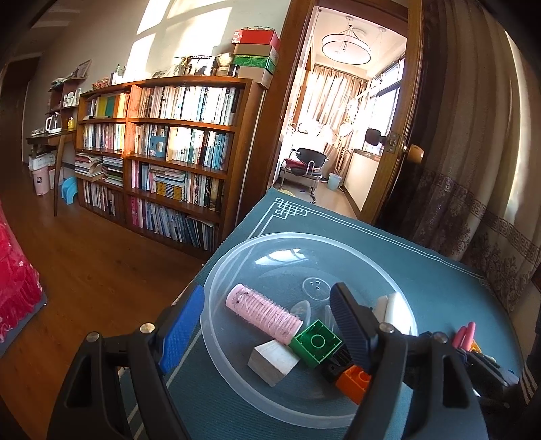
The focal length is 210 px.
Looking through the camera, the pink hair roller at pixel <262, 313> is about 17cm away.
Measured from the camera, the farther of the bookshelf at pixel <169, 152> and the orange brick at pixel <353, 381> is the bookshelf.
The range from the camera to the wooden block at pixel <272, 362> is 12cm.
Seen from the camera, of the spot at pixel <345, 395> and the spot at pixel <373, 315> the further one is the spot at pixel <345, 395>.
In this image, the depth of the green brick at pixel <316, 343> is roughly 15cm.
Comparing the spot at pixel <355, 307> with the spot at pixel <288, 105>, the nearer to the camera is the spot at pixel <355, 307>.
